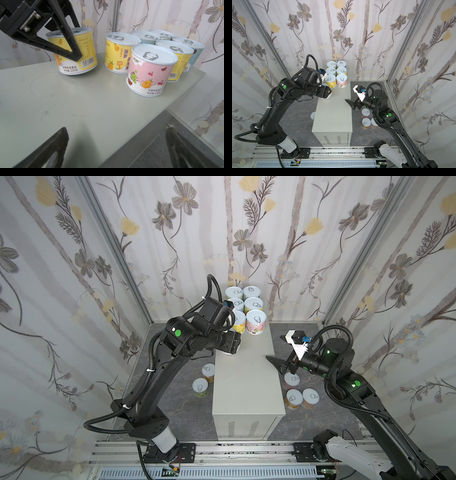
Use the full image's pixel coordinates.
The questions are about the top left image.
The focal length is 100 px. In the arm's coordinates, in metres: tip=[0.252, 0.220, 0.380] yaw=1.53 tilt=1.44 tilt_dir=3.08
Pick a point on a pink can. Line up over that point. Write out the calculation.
Pink can: pixel (150, 69)
Going straight down, the gripper lands at: (112, 146)
Error right in the picture ≈ 0.047 m
Error up in the picture ≈ 0.076 m
Picture right, in the arm's axes = (cos(yaw), sin(yaw)) = (cos(1.53), sin(1.53)) = (0.041, 0.999)
Picture up, in the arm's axes = (-sin(yaw), cos(yaw)) = (-0.999, 0.041)
Move = error right × picture right + error up × picture up = 0.047 × (0.041, 0.999) + 0.076 × (-0.999, 0.041) = (-0.074, 0.050) m
New position = tip + move = (0.252, 0.220) + (-0.074, 0.050) = (0.178, 0.270) m
Distance to move = √((-0.074)² + 0.050²) = 0.089 m
Already lined up (within 0.02 m)? 0.089 ≥ 0.02, so no
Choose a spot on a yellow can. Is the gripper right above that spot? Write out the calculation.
Yellow can: pixel (84, 43)
Going straight down, the gripper lands at: (112, 146)
Error right in the picture ≈ -0.056 m
Error up in the picture ≈ 0.115 m
Picture right, in the arm's axes = (cos(yaw), sin(yaw)) = (cos(1.53), sin(1.53)) = (0.041, 0.999)
Picture up, in the arm's axes = (-sin(yaw), cos(yaw)) = (-0.999, 0.041)
Move = error right × picture right + error up × picture up = -0.056 × (0.041, 0.999) + 0.115 × (-0.999, 0.041) = (-0.117, -0.051) m
New position = tip + move = (0.252, 0.220) + (-0.117, -0.051) = (0.135, 0.169) m
Distance to move = √((-0.117)² + (-0.051)²) = 0.128 m
Lined up (within 0.02 m)? 0.128 ≥ 0.02, so no
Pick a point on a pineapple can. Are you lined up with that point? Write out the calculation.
Pineapple can: pixel (116, 53)
Going straight down, the gripper lands at: (112, 146)
Error right in the picture ≈ 0.000 m
Error up in the picture ≈ 0.136 m
Picture right, in the arm's axes = (cos(yaw), sin(yaw)) = (cos(1.53), sin(1.53)) = (0.041, 0.999)
Picture up, in the arm's axes = (-sin(yaw), cos(yaw)) = (-0.999, 0.041)
Move = error right × picture right + error up × picture up = 0.000 × (0.041, 0.999) + 0.136 × (-0.999, 0.041) = (-0.136, 0.006) m
New position = tip + move = (0.252, 0.220) + (-0.136, 0.006) = (0.116, 0.226) m
Distance to move = √((-0.136)² + 0.006²) = 0.136 m
Lined up (within 0.02 m)? 0.136 ≥ 0.02, so no
